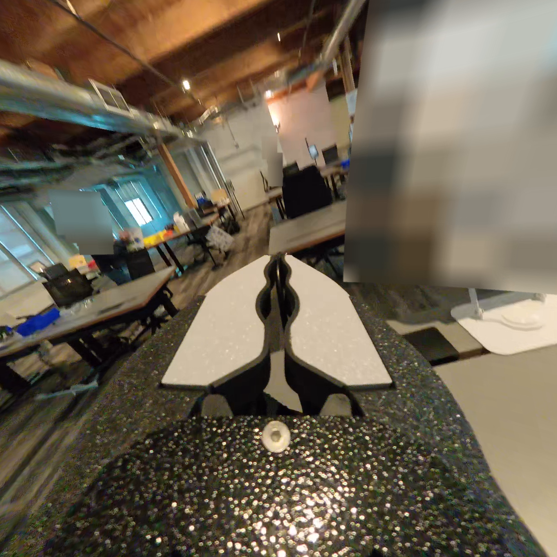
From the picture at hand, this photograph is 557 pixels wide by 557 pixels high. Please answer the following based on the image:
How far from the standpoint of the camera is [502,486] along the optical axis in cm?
33.9

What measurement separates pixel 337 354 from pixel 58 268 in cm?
473.0

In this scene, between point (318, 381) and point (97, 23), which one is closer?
point (318, 381)

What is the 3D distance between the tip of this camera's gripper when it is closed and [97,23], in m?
4.80

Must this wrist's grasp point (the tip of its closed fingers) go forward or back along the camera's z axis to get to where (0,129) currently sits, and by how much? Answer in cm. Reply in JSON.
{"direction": "forward", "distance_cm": 350.4}

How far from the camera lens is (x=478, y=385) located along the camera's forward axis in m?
0.46

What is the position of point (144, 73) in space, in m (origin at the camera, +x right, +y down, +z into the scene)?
(-2.461, -3.773, 4.296)

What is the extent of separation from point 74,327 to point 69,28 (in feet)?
9.71

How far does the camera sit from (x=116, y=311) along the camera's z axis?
6.458ft

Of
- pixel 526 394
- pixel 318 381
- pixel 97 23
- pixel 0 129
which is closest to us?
pixel 318 381

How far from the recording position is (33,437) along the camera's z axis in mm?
2072

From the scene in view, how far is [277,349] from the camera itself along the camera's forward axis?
6.231ft

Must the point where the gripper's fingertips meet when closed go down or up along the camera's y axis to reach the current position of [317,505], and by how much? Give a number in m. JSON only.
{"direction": "down", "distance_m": 0.050}

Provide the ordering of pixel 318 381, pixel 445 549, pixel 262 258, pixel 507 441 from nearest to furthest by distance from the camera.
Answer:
pixel 445 549 → pixel 318 381 → pixel 262 258 → pixel 507 441

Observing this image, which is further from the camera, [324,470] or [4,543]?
[4,543]

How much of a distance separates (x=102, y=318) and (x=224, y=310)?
2.39 meters

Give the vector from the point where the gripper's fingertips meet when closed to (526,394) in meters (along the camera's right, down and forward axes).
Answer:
(0.445, 0.218, 0.276)

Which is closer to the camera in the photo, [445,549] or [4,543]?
[445,549]

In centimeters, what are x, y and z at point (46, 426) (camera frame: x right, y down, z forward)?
(-212.5, 135.2, 213.8)

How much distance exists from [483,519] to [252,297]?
8.0cm

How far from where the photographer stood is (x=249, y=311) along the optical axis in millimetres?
88

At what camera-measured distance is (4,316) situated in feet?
9.96

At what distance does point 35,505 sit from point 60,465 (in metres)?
0.23

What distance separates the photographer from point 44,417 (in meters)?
2.26

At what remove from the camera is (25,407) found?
8.334 feet

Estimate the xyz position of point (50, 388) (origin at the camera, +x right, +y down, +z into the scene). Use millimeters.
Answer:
(-2618, 1266, 2681)

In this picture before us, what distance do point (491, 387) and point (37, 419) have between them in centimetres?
350.9
